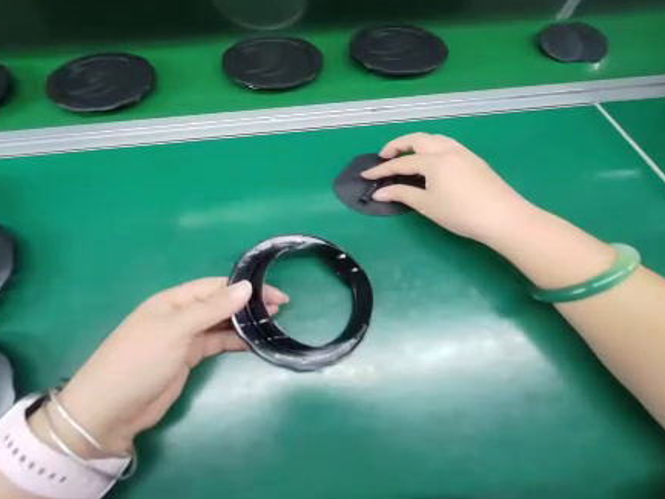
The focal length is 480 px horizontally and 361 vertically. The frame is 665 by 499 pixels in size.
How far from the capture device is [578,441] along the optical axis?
0.391 meters

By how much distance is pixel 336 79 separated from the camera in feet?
1.629

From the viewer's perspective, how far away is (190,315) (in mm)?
327

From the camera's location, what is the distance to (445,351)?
409 millimetres

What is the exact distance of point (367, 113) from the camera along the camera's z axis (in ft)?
1.580

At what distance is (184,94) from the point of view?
469 mm

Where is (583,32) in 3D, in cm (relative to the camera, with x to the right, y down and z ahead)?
(32.3, -35.7, 54.8)

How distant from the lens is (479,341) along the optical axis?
1.349 ft

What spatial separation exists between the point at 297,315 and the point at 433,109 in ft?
1.019

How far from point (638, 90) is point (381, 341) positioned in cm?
48.1

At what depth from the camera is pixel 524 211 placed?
0.375m

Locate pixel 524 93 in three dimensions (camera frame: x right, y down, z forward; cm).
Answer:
(22.8, -23.9, 53.2)

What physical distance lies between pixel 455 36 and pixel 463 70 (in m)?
0.060

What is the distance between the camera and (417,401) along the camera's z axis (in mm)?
397

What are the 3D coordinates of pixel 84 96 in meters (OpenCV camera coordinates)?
(-0.265, -0.209, 0.455)

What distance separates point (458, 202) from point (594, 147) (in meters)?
0.225

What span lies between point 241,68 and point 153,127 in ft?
0.479
